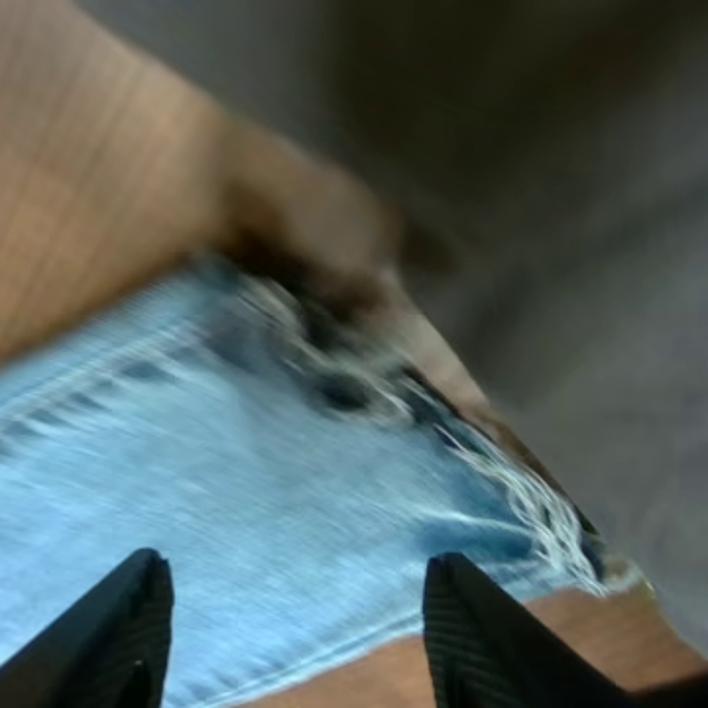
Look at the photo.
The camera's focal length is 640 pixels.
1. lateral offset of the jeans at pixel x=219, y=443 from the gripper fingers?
left 1.8 centimeters
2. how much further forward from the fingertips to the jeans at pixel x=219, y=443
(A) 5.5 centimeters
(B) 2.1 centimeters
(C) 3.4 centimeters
(A)
